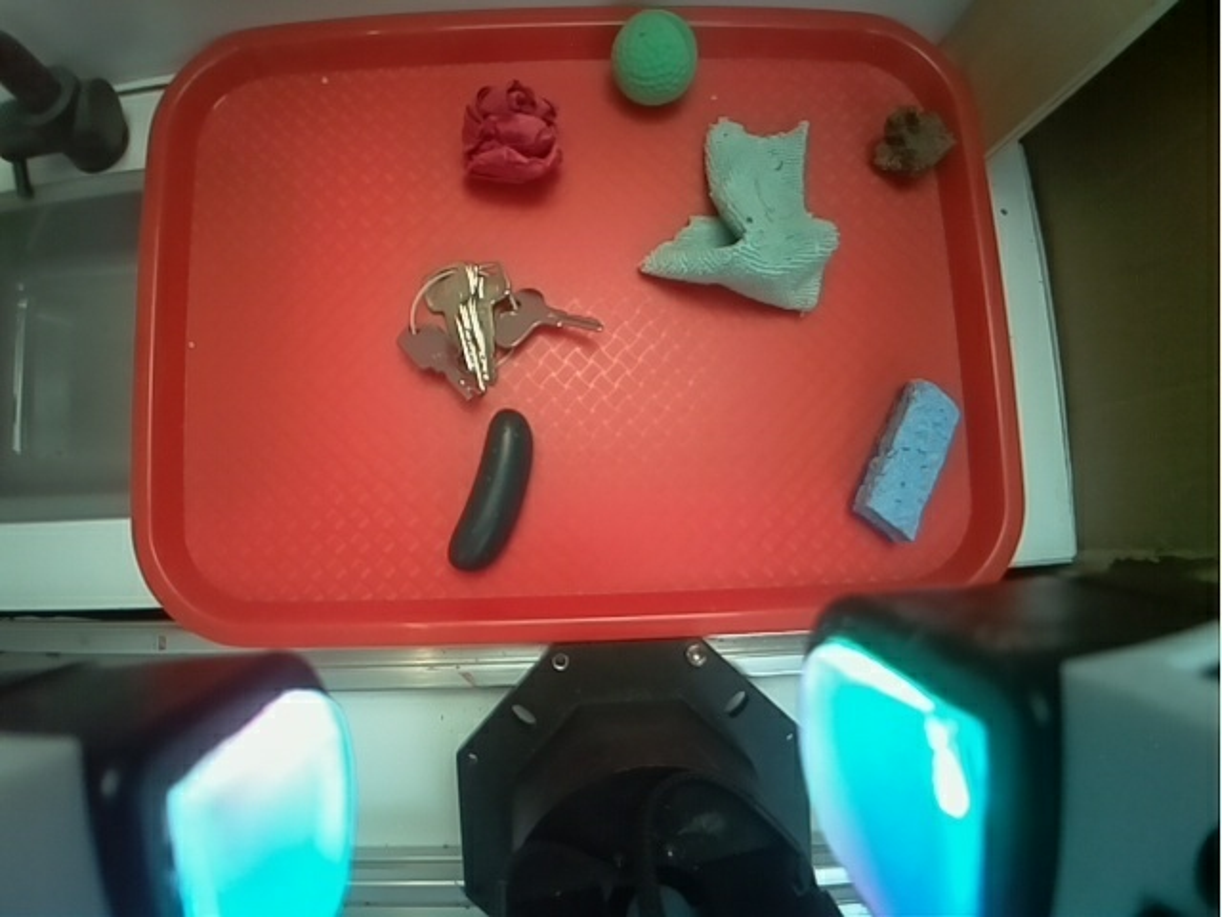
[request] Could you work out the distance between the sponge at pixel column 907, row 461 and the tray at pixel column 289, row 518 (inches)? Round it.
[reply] 11 inches
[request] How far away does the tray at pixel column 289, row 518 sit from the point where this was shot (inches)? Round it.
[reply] 11 inches
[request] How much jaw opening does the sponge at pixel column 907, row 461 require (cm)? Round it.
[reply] 3 centimeters
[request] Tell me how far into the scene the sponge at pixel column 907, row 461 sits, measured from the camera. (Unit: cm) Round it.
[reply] 28 centimeters
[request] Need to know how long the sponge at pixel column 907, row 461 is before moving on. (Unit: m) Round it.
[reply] 0.07 meters
